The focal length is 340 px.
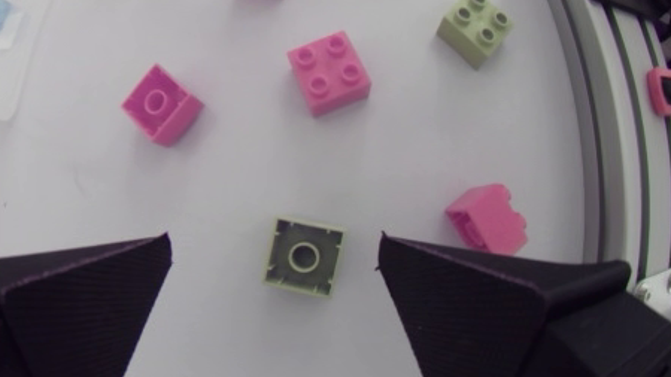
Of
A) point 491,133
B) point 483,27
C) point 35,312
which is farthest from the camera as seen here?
point 491,133

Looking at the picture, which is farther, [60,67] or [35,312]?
[60,67]

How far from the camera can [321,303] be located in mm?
165

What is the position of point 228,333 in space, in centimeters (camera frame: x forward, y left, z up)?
(16.4, 5.4, -7.9)

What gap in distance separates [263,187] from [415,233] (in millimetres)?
81

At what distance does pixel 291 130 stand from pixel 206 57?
0.068 m

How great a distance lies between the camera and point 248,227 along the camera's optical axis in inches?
6.60

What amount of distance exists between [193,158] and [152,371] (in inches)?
5.30

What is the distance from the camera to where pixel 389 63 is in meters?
0.172

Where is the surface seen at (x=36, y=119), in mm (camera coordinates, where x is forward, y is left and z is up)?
(173, 218, 47)

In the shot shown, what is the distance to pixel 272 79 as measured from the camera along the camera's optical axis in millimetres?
172

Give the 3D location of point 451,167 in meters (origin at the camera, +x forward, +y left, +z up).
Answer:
(0.169, -0.060, 0.010)

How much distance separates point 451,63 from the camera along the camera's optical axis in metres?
0.172

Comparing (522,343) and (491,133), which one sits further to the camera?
(491,133)

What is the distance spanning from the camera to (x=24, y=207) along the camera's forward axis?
0.169 meters

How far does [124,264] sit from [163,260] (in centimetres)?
2.4

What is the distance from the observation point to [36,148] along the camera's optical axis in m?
0.172

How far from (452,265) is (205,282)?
0.137 m

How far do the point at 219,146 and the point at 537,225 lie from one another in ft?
0.595

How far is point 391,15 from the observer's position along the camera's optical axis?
0.174 meters

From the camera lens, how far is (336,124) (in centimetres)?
17.0

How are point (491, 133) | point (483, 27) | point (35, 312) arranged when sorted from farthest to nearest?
point (491, 133)
point (483, 27)
point (35, 312)
